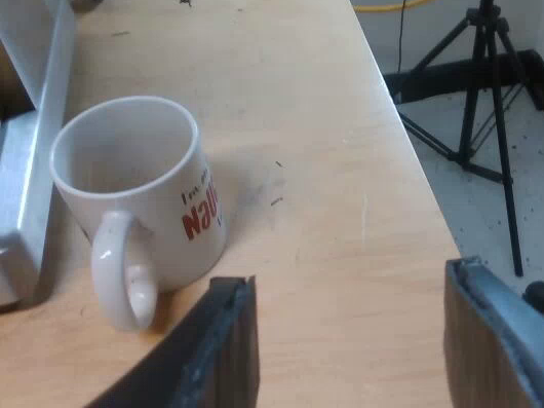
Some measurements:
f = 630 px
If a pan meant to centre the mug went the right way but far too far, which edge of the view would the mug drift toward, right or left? right
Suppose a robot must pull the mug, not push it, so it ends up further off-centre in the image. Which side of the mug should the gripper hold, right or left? left
